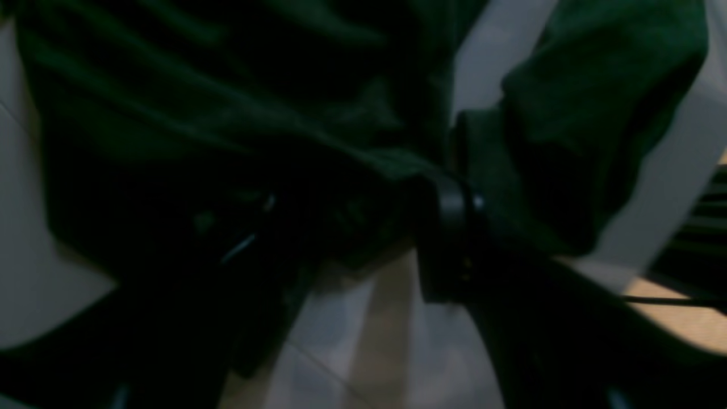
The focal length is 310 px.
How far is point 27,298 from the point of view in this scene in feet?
0.437

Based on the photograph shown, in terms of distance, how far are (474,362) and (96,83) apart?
191 mm

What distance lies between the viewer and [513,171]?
0.386 feet

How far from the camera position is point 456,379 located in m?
0.138

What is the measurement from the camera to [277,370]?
0.137m

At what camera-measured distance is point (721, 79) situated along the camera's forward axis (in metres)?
0.129

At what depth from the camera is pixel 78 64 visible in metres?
0.114

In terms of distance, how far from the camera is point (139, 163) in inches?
4.49

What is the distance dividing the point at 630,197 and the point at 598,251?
3.1 cm

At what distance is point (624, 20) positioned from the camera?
0.104 m

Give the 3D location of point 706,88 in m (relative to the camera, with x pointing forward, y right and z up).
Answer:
(0.129, 0.145, 0.051)

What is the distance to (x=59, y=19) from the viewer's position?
0.112 metres

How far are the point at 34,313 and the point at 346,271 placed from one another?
140 mm

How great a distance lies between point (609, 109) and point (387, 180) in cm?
8.0

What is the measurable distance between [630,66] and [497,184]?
5.8 cm

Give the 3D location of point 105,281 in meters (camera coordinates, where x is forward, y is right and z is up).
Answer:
(0.127, -0.110, -0.031)

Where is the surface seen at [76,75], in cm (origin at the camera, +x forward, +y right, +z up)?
(11.3, -10.9, 4.9)

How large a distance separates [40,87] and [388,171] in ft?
0.439
